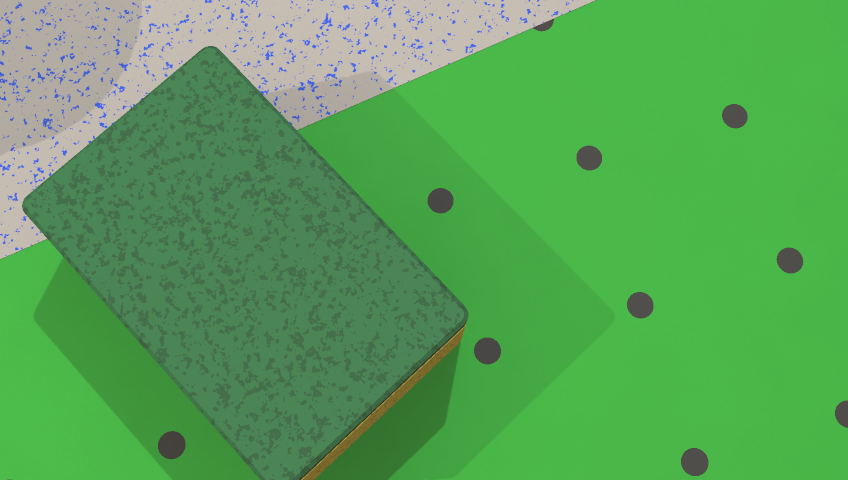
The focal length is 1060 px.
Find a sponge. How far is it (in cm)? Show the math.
Position in the image: (248, 269)
Edge pixels: (151, 354), (346, 182)
Apparent size = sqrt((346 - 151)**2 + (354 - 182)**2) = 260 px
True size ~ 5.8 cm
Depth = focal length * true size / apparent size = 1060 * 5.8 / 260 = 23.6 cm
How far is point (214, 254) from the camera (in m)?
0.241
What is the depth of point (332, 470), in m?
0.268
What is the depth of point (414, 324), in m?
0.238
